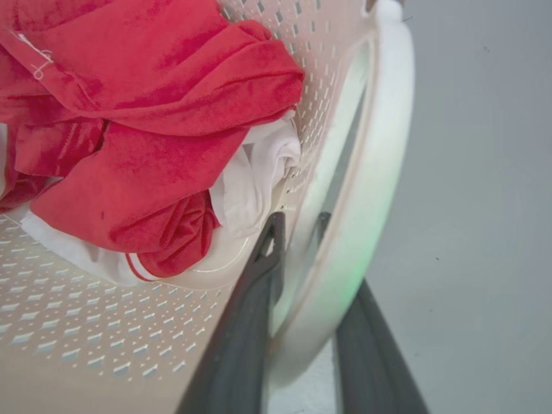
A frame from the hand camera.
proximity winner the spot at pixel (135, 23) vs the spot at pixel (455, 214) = The spot at pixel (135, 23).
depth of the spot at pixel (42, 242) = 20.6 cm.
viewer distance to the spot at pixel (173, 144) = 18.5 cm.
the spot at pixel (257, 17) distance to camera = 19.2 cm.
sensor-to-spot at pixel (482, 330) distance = 23.8 cm.
